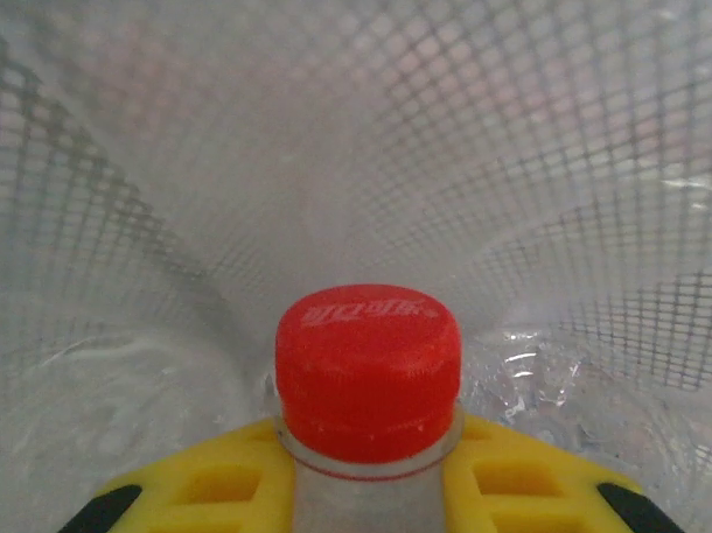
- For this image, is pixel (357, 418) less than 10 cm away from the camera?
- Yes
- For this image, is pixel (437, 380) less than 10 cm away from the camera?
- Yes
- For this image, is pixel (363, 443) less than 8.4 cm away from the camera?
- Yes
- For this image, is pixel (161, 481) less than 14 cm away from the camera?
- Yes
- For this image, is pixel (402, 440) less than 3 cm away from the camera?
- No
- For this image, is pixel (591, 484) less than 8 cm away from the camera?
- Yes
